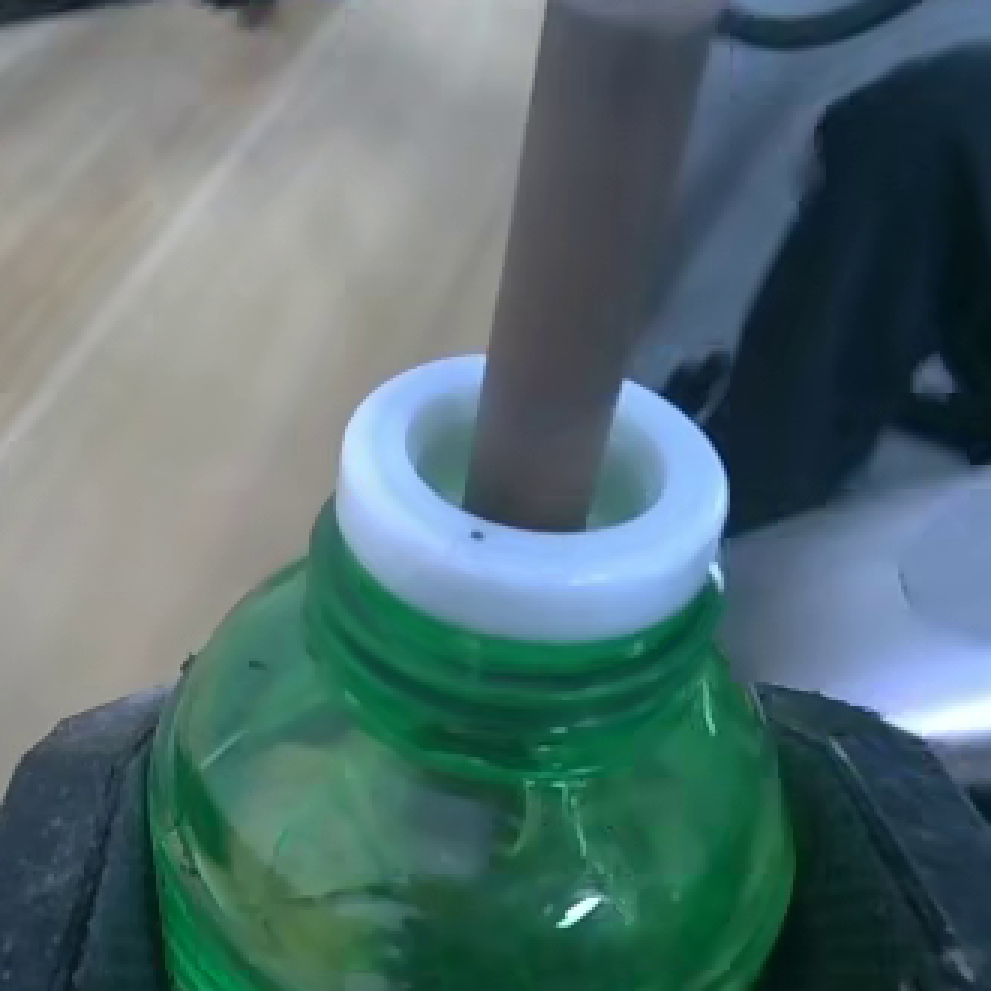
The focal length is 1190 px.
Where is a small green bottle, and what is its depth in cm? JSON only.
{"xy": [475, 845], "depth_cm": 6.7}
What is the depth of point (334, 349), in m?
0.283
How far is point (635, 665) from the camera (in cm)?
6.4
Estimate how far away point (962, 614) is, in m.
0.293
